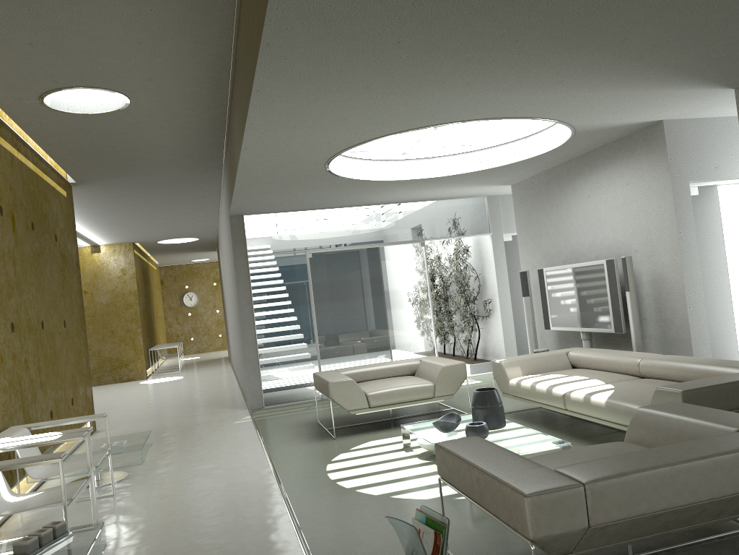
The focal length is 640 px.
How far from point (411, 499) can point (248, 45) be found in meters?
3.06

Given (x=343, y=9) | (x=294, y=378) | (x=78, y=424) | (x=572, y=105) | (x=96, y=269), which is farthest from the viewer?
(x=96, y=269)

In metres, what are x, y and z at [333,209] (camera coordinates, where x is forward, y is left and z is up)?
(9.28, 0.52, 0.99)

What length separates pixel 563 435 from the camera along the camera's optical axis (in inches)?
215

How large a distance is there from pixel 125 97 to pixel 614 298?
16.7ft

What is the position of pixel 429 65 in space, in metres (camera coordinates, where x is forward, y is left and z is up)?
(3.84, -0.36, 1.27)

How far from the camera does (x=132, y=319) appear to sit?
1527 cm

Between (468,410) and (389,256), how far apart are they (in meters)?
3.05

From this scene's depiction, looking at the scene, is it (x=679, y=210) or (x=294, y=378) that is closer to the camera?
(x=679, y=210)

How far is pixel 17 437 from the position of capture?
14.7ft

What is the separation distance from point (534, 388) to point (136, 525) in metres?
3.44

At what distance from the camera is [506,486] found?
99.3 inches

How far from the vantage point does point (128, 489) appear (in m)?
5.32

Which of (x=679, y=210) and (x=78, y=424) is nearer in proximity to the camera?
(x=679, y=210)

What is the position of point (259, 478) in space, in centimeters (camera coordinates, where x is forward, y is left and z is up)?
(520, 89, -163)

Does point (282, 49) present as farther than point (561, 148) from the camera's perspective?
No

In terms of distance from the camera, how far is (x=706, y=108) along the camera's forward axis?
574cm

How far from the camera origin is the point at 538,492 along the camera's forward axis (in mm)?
2386

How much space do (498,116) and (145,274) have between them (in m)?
14.5

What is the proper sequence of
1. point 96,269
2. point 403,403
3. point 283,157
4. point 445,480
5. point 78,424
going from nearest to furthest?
point 445,480 < point 283,157 < point 403,403 < point 78,424 < point 96,269

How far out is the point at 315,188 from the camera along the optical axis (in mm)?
7525

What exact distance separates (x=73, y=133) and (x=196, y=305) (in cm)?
1748

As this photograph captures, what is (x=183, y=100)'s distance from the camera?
575cm
